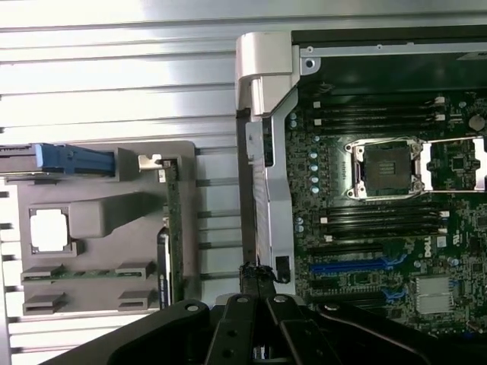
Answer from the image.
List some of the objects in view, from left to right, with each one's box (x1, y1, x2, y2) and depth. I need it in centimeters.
- gray foam tray: [17, 141, 201, 312]; 37.0 cm
- blue plastic part: [33, 144, 116, 176]; 24.2 cm
- open computer chassis: [237, 26, 487, 338]; 36.0 cm
- green motherboard: [285, 91, 487, 336]; 36.3 cm
- blue plastic part: [310, 254, 407, 274]; 36.2 cm
- blue plastic part: [382, 287, 407, 303]; 35.6 cm

